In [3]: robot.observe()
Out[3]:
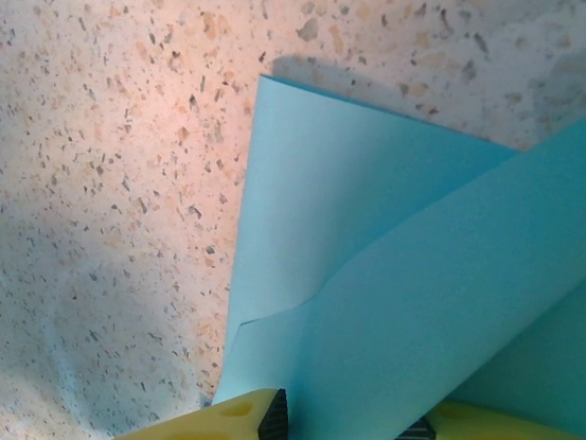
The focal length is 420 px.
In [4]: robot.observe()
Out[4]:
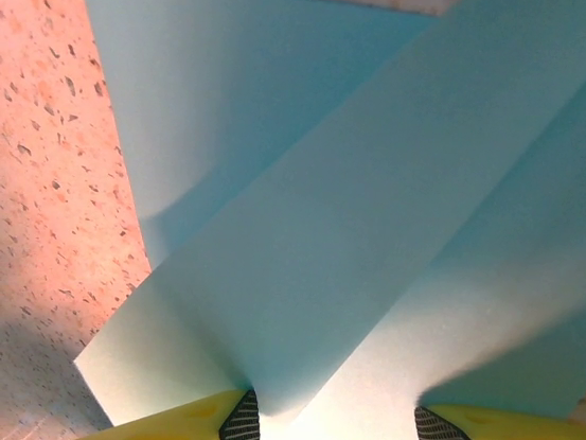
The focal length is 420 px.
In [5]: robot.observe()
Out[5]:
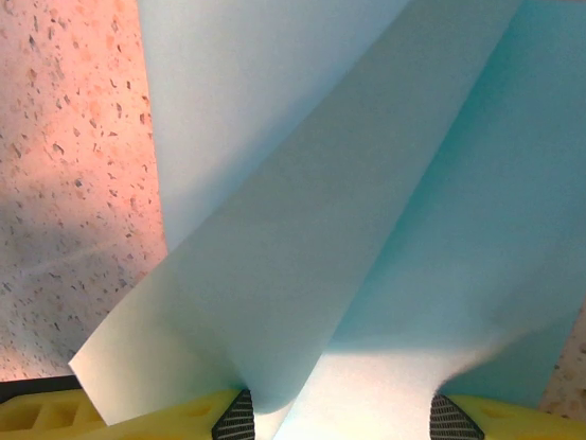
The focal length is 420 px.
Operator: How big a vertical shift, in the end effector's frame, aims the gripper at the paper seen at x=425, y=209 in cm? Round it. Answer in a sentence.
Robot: Seen from the wrist camera, the paper seen at x=425, y=209 sits off the gripper axis vertically, at 5 centimeters up.
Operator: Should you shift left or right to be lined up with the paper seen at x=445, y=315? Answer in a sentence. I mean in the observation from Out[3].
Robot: The side of the gripper that the paper seen at x=445, y=315 is on is the right.
